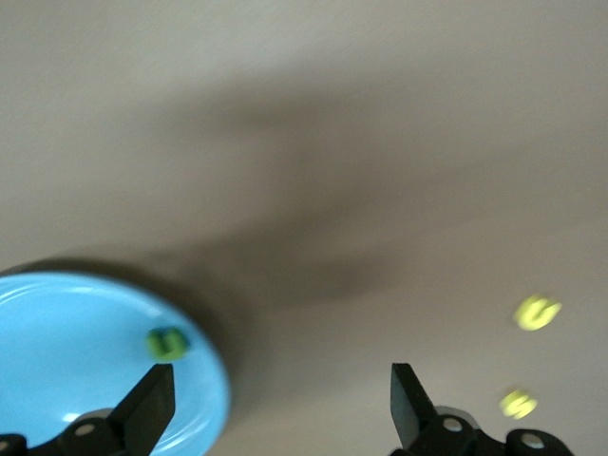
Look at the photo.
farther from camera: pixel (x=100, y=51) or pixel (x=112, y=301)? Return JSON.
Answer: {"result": "pixel (x=112, y=301)"}
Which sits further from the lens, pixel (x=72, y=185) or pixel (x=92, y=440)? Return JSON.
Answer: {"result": "pixel (x=72, y=185)"}
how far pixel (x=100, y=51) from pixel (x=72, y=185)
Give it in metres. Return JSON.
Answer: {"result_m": 0.078}
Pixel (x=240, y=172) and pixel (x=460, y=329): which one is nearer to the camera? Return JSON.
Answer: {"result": "pixel (x=240, y=172)"}
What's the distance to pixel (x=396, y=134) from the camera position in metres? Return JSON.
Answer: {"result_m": 0.223}
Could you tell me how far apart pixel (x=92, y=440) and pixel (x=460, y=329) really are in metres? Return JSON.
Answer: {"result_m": 0.263}
